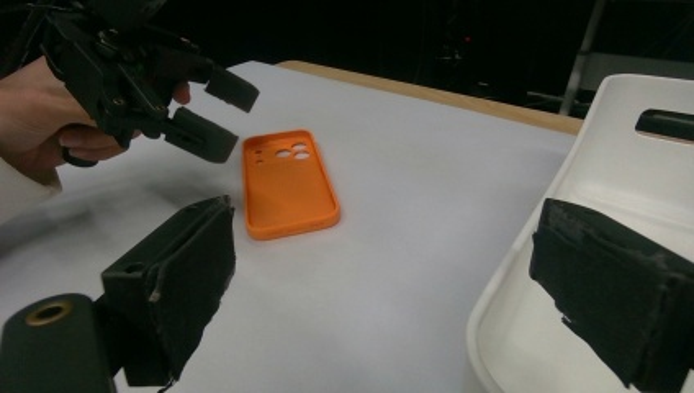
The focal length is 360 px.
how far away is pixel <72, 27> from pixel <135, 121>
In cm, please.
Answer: 6.2
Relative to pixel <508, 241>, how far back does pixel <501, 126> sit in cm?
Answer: 14.5
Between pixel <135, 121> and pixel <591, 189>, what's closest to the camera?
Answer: pixel <135, 121>
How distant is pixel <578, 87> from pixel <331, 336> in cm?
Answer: 167.6
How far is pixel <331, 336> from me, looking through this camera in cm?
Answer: 20.6
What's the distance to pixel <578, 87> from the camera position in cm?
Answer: 146.1
